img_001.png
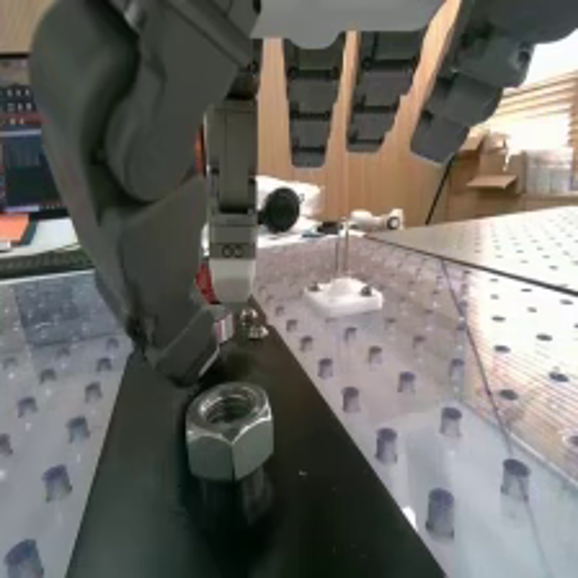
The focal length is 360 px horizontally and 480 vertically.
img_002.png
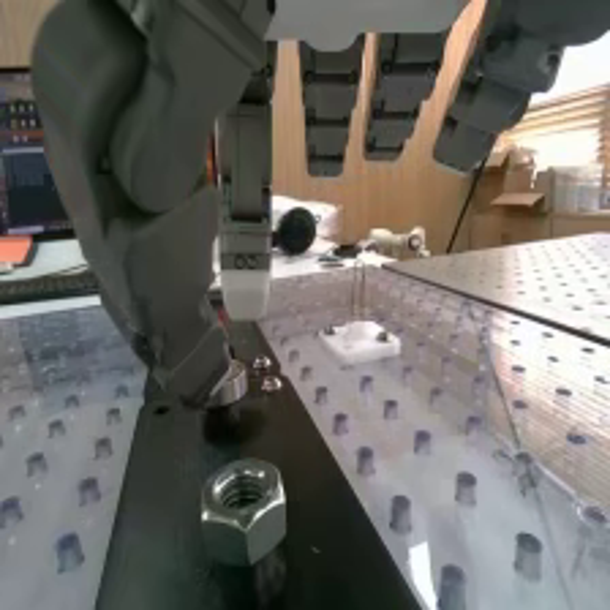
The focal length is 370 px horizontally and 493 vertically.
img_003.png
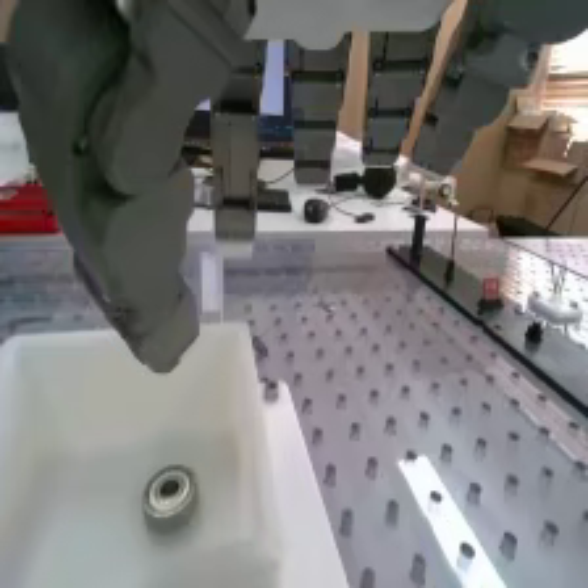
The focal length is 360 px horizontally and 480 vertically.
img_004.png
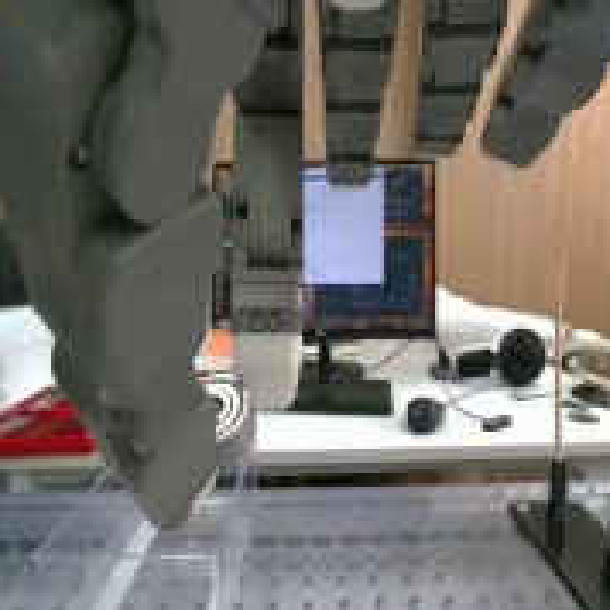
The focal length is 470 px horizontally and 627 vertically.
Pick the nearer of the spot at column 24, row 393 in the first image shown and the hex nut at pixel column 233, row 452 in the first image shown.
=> The hex nut at pixel column 233, row 452 in the first image shown.
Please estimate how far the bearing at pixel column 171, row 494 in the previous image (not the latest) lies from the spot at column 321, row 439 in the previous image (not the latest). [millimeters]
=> Roughly 88 millimeters.
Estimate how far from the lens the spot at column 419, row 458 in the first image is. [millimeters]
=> Roughly 102 millimeters.
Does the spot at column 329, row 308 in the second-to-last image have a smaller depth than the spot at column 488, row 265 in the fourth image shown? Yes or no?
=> Yes.
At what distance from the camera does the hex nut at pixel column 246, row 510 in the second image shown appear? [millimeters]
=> Roughly 79 millimeters.
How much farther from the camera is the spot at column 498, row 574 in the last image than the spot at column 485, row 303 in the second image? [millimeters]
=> 46 millimeters.
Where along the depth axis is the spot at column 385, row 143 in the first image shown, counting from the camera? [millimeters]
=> Roughly 2901 millimeters.
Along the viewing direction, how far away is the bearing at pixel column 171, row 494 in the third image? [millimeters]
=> Roughly 169 millimeters.
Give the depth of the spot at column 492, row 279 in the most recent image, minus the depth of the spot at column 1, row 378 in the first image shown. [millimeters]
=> 2458 millimeters.
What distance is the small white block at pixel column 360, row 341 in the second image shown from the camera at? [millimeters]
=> Roughly 220 millimeters.
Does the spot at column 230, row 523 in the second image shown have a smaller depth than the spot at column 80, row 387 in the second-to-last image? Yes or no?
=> Yes.
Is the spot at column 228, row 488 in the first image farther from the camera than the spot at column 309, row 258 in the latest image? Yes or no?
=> No.
